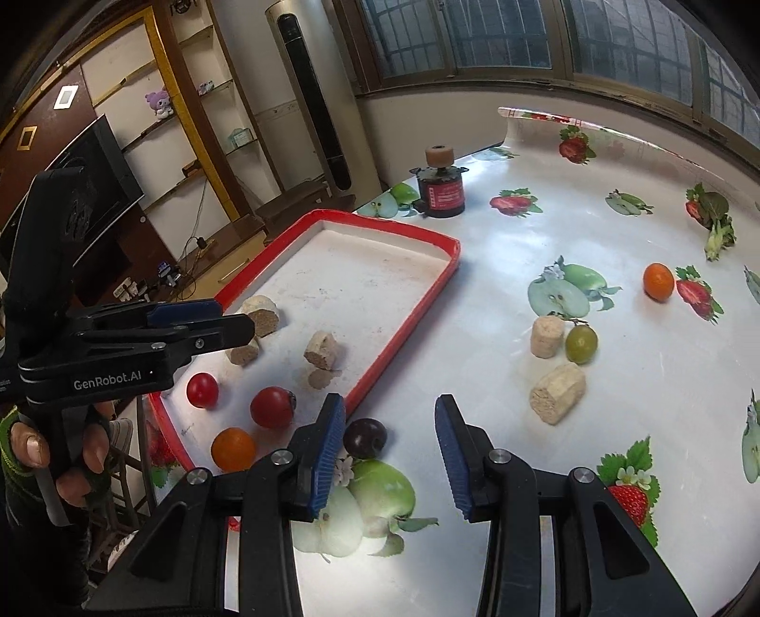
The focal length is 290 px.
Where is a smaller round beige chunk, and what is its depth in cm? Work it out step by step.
Location: (320, 352)
Edges: (308, 343), (336, 356)
Apparent size = √((336 − 308)² + (356 − 343)²) = 31 px
True size ≈ 2.4 cm
Depth = focal length × true size / apparent size = 290 × 2.4 / 31 = 22.5 cm
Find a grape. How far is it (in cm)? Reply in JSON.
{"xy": [582, 343], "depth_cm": 17.5}
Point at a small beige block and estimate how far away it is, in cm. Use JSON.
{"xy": [558, 390], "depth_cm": 15.4}
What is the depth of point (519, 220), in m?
0.32
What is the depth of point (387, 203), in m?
0.38
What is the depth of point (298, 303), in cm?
28.8
